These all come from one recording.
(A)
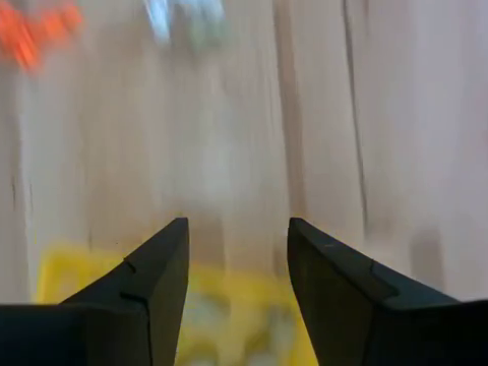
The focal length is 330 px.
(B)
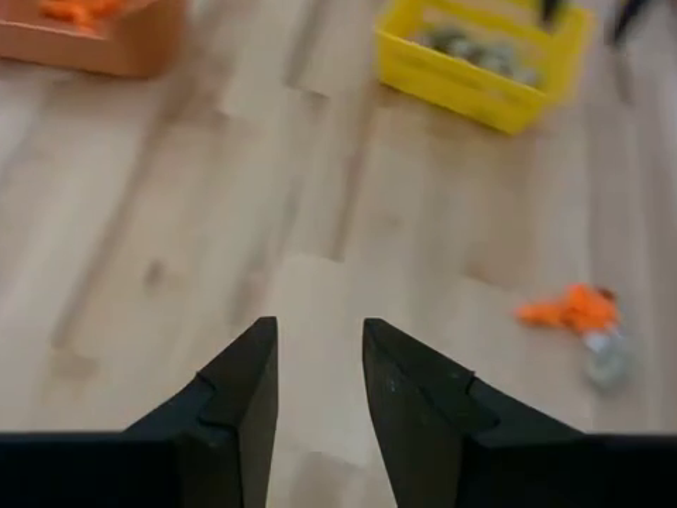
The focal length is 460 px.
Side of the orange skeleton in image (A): left.
